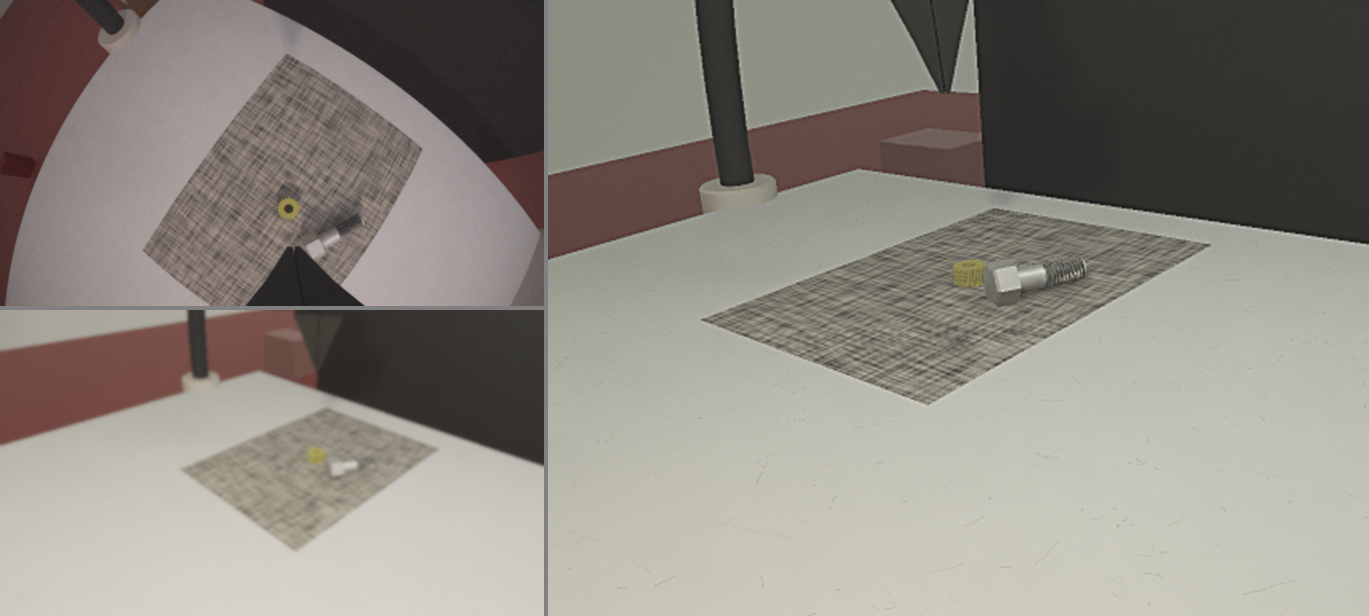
Query: What depth would a depth sensor at the camera report for the gear near (293, 210)?
Result: About 29.2 centimetres.
Query: Between the gear near (293, 210) and the point at (510, 216), what's the distance?
Result: About 43.7 centimetres.
Query: If you measured straight from the point at (113, 142) to the bolt near (330, 236) with a ruler, what would you get?
Result: About 34.6 centimetres.
Query: what depth is the bolt near (330, 236) at
Result: About 27.6 centimetres.
Query: In this picture, how far from the camera is the point at (47, 57)?
Result: About 121.1 centimetres.
